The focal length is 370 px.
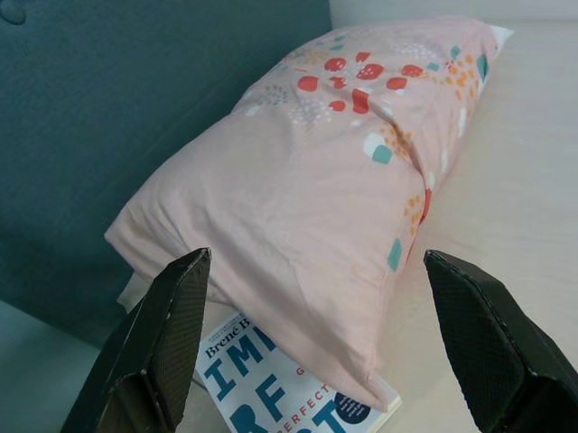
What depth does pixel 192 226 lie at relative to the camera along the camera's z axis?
1.331ft

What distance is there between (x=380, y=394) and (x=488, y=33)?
1.954 feet

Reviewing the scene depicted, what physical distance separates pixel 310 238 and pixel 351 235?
0.134 feet

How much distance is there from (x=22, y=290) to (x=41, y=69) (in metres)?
0.280

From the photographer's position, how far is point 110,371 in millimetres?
67

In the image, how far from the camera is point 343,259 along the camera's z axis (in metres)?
0.342

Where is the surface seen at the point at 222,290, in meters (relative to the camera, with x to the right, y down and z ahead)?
(-0.071, 0.088, 0.401)

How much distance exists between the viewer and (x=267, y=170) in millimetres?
414

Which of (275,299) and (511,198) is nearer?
(275,299)

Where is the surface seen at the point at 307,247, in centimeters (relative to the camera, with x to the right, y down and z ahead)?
(1.9, 3.5, 34.9)

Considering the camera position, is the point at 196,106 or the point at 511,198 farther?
the point at 196,106

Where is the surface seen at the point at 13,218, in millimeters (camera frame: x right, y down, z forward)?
(-328, 9, 437)

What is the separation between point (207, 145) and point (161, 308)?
0.417m

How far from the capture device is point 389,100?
46.4 cm

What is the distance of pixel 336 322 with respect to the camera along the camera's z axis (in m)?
0.324

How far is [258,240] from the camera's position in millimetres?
363

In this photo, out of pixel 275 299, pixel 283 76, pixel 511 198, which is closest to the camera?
pixel 275 299

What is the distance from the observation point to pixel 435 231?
44.7 cm

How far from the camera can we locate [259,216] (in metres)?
0.374

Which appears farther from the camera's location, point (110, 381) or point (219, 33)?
point (219, 33)

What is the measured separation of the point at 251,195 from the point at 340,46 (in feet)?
1.131

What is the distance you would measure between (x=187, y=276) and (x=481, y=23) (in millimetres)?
708

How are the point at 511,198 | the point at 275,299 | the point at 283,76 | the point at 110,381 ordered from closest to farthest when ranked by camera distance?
the point at 110,381 → the point at 275,299 → the point at 511,198 → the point at 283,76
